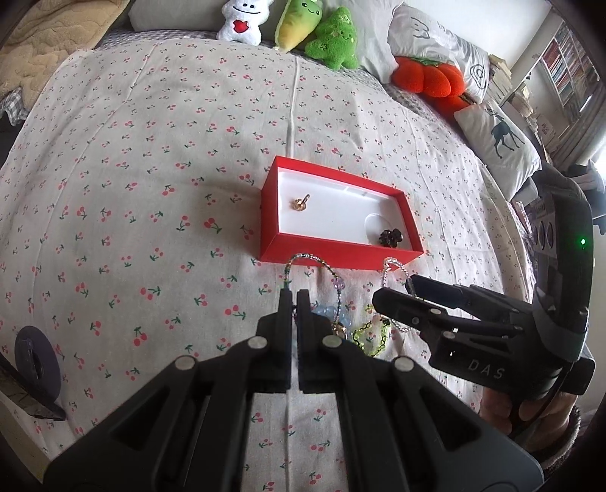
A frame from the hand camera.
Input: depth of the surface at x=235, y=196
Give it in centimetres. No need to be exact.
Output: approximately 25 centimetres
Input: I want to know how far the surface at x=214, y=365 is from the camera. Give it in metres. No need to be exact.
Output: approximately 0.07 metres
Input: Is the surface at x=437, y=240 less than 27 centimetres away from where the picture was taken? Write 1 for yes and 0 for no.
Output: 0
